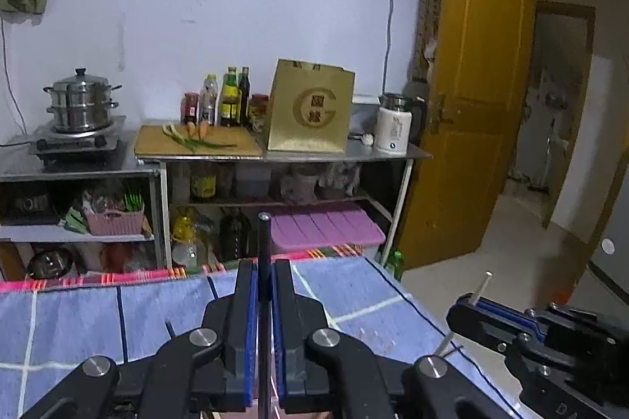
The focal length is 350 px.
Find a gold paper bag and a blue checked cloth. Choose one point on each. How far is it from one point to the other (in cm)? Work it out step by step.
Gold paper bag: pixel (309, 110), depth ≈ 118.3 cm
Blue checked cloth: pixel (25, 340), depth ≈ 39.1 cm
Difference in the image plane ≈ 71.4 cm
Depth difference = 118.3 − 39.1 = 79.2 cm
Straight-line distance = √(difference in the image plane² + depth difference²) = √(71.4² + 79.2²) = 106.6 cm
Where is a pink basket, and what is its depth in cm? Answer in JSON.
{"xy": [113, 221], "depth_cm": 113.8}
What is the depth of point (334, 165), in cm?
160.5
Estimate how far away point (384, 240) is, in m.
1.50
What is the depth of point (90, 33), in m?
1.27
